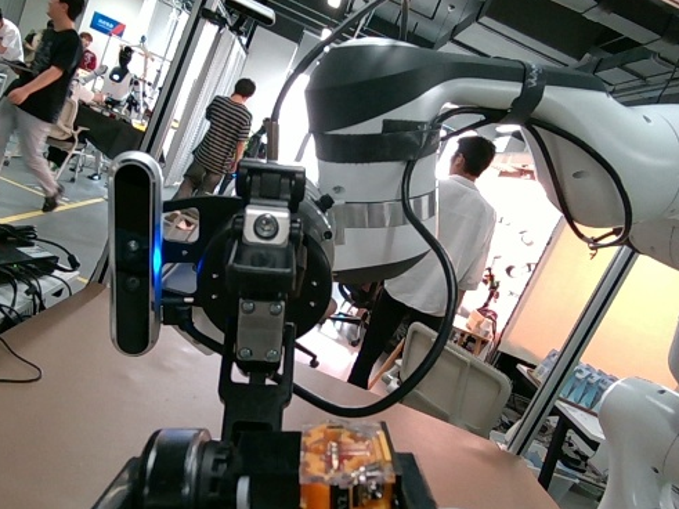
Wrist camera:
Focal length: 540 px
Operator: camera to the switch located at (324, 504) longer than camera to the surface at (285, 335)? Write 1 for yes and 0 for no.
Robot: 0
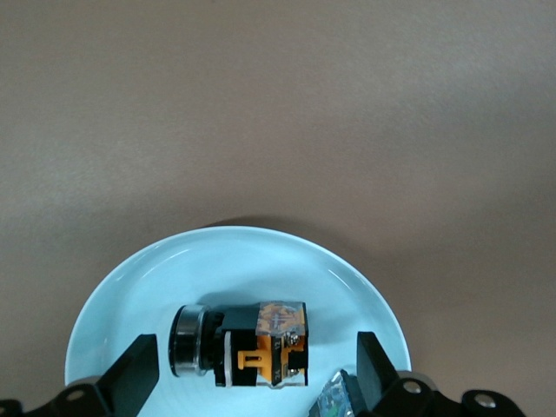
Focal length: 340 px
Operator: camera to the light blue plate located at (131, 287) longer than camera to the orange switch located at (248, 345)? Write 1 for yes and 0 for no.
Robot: 1
